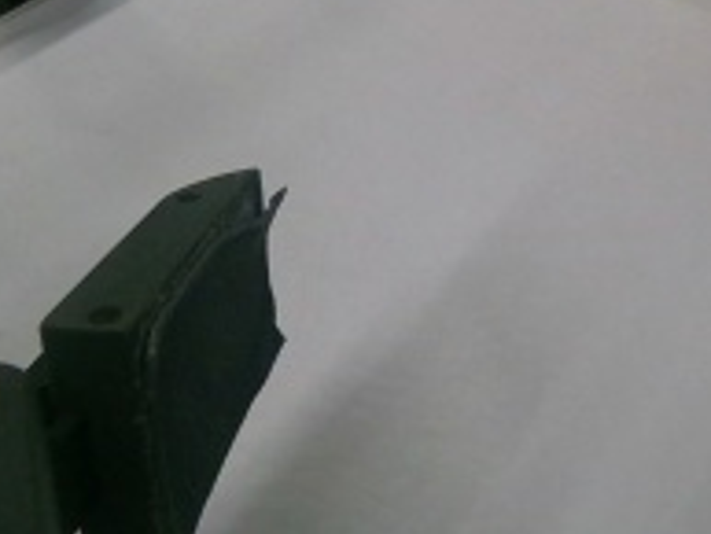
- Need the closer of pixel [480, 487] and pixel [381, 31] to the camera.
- Pixel [480, 487]
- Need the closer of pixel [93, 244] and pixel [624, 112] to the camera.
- Pixel [93, 244]
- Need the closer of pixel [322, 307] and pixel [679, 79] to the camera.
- Pixel [322, 307]
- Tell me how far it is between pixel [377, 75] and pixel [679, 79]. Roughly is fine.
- Roughly 8 centimetres
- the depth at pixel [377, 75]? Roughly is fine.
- Roughly 18 centimetres
